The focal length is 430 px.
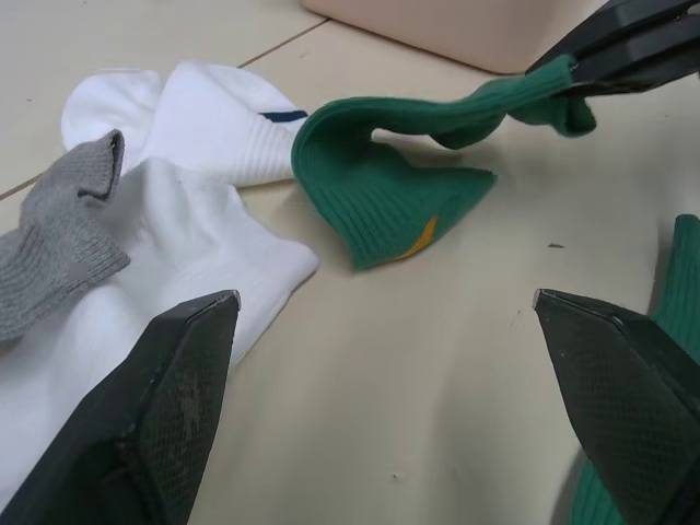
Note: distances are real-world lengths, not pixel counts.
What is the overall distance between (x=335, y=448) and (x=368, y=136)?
0.14 meters

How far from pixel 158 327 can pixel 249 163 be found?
0.15 meters

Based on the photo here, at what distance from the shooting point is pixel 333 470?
0.420ft

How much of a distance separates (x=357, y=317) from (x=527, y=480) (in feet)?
0.25

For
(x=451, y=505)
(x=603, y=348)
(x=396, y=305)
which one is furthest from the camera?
(x=396, y=305)

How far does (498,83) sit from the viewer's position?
6.31 inches

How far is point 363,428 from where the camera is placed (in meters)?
0.14

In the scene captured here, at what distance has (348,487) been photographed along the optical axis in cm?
12.5

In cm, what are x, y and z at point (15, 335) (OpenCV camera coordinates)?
(-9.7, 2.2, 12.3)

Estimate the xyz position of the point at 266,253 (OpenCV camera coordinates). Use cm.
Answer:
(-3.6, -0.3, 18.3)

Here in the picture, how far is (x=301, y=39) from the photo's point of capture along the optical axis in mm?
356

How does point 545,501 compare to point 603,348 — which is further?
point 545,501

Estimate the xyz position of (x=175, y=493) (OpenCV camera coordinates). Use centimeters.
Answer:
(-2.6, 3.5, 6.4)

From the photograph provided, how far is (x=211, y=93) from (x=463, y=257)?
0.497 feet

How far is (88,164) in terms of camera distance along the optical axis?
5.66 inches

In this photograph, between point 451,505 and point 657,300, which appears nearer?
point 451,505

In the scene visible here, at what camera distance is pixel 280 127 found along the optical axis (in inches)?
8.95

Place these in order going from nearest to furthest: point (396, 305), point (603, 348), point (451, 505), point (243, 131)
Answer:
point (603, 348), point (451, 505), point (396, 305), point (243, 131)

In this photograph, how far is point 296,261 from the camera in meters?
0.18

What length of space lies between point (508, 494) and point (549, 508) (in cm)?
1.2

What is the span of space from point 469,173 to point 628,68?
80mm

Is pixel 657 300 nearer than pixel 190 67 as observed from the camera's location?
Yes

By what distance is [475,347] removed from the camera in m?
0.16
